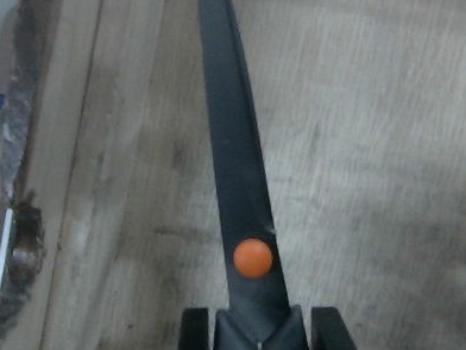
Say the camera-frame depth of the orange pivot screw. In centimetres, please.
That's 14.3 centimeters.
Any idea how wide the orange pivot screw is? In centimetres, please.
Just about 1.0 centimeters.
